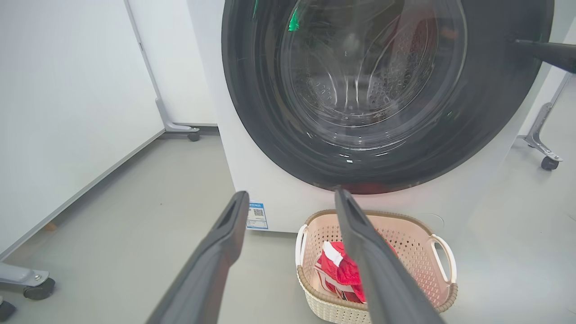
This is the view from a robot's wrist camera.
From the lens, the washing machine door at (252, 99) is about 37.6 centimeters away.
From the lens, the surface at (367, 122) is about 42.9 centimeters away.
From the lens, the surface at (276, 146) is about 41.9 centimeters away.
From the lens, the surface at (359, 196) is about 48.2 centimeters away.
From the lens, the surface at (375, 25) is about 34.6 centimeters away.
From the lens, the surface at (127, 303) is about 46.9 centimeters away.
